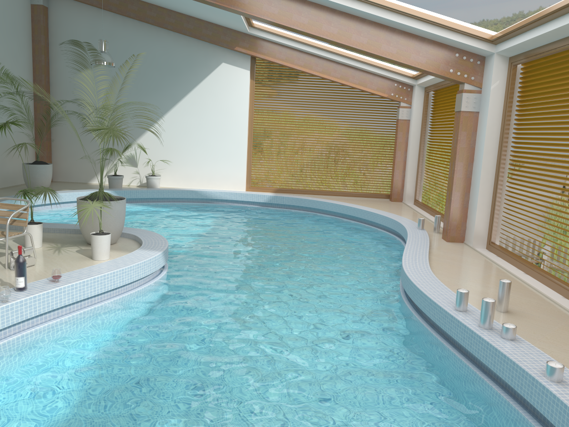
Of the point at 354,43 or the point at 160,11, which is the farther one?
the point at 160,11

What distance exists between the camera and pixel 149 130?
5.40 metres

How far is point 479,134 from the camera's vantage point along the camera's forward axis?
7992mm

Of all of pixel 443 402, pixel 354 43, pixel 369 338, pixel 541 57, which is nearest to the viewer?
pixel 443 402

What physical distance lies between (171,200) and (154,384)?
9.44 meters

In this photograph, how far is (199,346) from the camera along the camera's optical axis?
448 cm

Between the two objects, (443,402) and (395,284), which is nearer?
(443,402)

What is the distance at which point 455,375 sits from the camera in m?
4.20

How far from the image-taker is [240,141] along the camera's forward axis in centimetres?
1348

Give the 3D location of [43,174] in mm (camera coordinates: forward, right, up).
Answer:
(11722, -5743, 919)

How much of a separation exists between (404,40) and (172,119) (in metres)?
7.45

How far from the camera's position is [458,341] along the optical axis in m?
4.55

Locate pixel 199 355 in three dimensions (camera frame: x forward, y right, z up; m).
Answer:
(4.31, -0.74, -1.24)

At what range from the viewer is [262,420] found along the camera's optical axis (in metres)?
3.40

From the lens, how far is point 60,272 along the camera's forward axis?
4.99m

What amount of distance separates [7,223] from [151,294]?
1.80 meters

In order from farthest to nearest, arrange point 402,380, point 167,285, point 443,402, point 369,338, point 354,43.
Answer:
point 354,43 → point 167,285 → point 369,338 → point 402,380 → point 443,402

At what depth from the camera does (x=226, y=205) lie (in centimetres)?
1285

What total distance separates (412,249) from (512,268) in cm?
137

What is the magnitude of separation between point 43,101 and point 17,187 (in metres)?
2.50

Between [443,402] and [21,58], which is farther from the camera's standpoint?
[21,58]

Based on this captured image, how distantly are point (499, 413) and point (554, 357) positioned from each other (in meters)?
0.81

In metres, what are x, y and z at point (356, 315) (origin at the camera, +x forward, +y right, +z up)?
(5.46, 0.80, -1.13)
